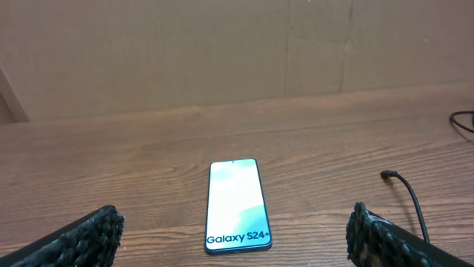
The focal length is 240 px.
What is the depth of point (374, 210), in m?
0.30
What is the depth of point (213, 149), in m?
0.44
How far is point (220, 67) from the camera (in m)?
0.58
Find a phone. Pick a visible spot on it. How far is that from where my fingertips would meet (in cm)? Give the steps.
Where the fingertips would meet: pixel (235, 219), depth ≈ 9.5 cm
Phone: pixel (238, 225), depth ≈ 28.1 cm
Forward = object depth − fingertip depth = 28.1 − 9.5 = 18.6 cm
Right of the fingertips ≈ 0.1 cm
Down from the fingertips ≈ 7.4 cm
Straight-line distance = √(forward² + right² + down²) = √(18.6² + 0.1² + 7.4²) = 20.0 cm
